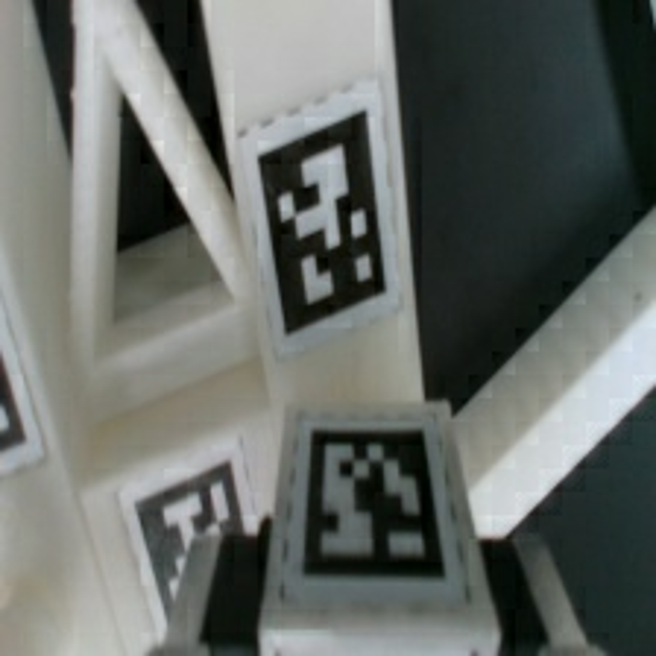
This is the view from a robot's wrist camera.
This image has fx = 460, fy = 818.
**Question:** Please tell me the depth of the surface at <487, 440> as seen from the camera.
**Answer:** I'd say 19.3 centimetres.

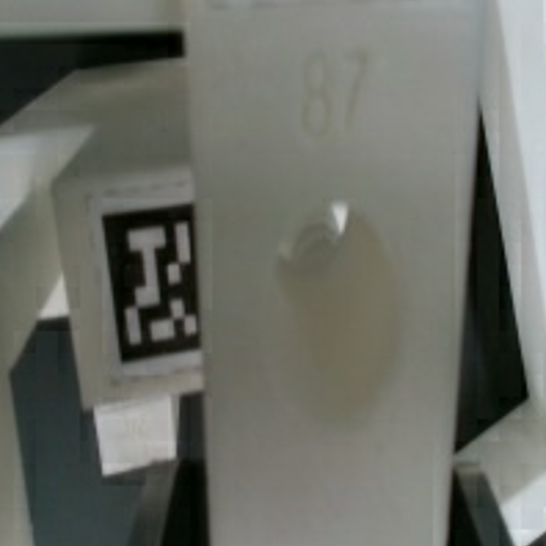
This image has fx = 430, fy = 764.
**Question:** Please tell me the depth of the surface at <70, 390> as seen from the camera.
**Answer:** I'd say 21.5 centimetres.

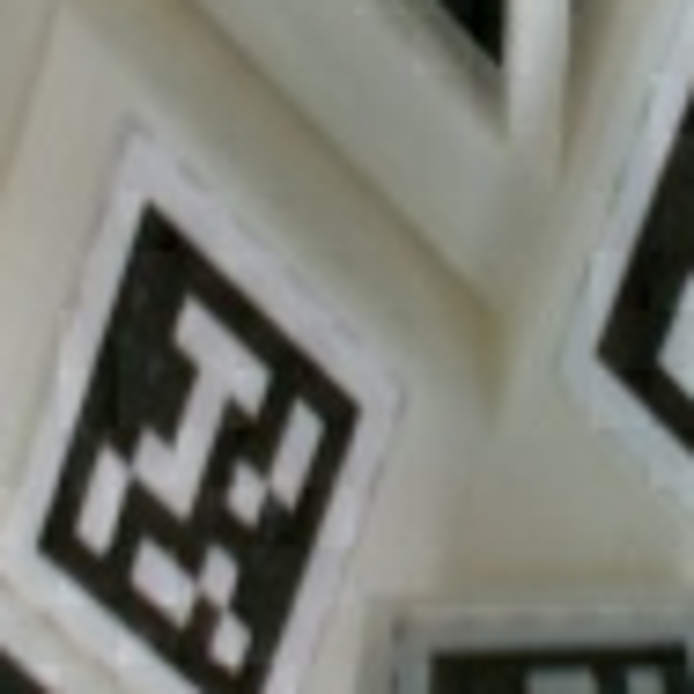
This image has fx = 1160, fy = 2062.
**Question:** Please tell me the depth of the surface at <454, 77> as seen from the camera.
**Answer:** I'd say 9.7 centimetres.

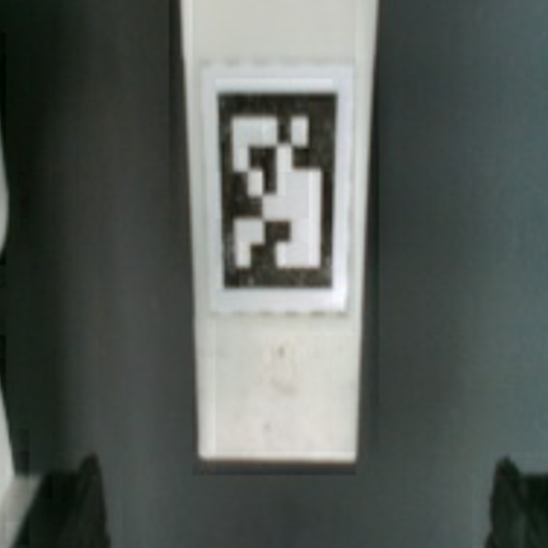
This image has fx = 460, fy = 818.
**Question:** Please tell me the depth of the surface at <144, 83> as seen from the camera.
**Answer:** I'd say 10.5 centimetres.

